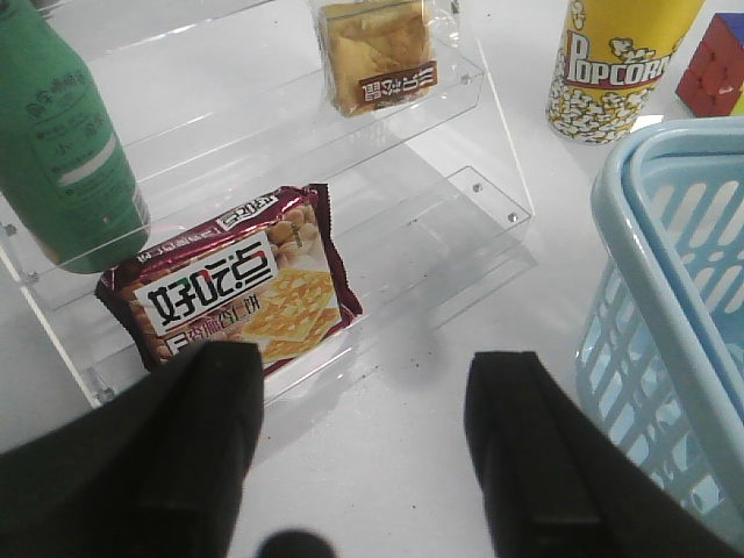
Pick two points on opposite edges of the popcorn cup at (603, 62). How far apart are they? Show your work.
True span ≈ 9.3 cm
Endpoints: (558, 52), (661, 75)
Span in the image = √((661 − 558)² + (75 − 52)²) = 106 px
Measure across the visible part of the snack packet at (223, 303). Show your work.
True span ≈ 13.3 cm
Endpoints: (136, 345), (335, 251)
Span in the image = √((335 − 136)² + (345 − 251)²) = 220 px
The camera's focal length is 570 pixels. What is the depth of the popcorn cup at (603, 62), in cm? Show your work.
Distance = focal length × true span ÷ span in the image = 570 × 9.3 ÷ 106 = 50.0 cm
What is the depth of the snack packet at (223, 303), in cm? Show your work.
Distance = focal length × true span ÷ span in the image = 570 × 13.3 ÷ 220 = 34.5 cm
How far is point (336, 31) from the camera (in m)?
0.384
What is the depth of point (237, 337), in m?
0.361
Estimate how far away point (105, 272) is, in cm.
32.2
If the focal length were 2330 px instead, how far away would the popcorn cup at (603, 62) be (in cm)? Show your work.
Distance = focal length × true span ÷ span in the image = 2330 × 9.3 ÷ 106 = 204.4 cm
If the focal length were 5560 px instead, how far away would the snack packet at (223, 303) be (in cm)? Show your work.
Distance = focal length × true span ÷ span in the image = 5560 × 13.3 ÷ 220 = 336.1 cm
